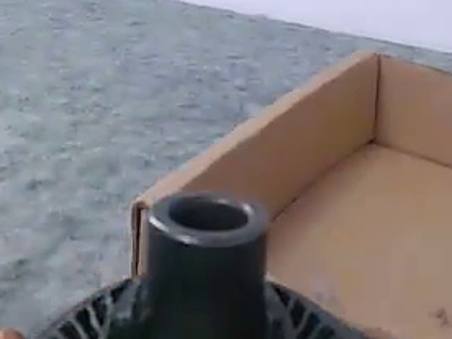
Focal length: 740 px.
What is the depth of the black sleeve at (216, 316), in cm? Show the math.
True size ~ 2.0 cm
Endpoints: (140, 316), (266, 316)
Size in pixels = 266 - 140 = 126 px
Depth = focal length * true size / size in pixels = 740 * 2.0 / 126 = 11.7 cm
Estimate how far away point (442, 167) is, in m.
0.299
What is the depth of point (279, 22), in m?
0.446
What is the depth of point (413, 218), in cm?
26.8
